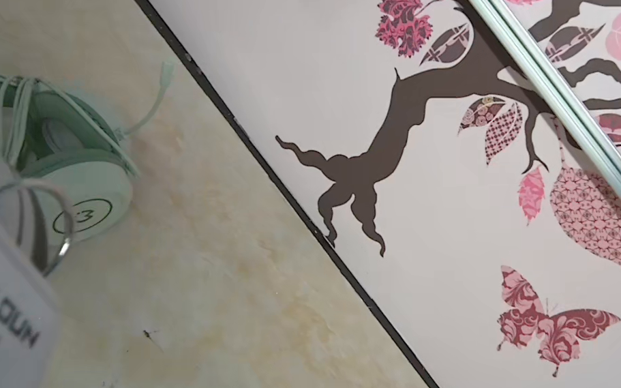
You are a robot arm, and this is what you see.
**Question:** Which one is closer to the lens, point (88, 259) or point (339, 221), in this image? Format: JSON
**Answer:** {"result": "point (88, 259)"}

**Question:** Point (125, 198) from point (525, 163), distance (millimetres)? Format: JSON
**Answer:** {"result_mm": 486}

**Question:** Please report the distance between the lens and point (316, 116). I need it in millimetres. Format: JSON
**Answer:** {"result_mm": 738}

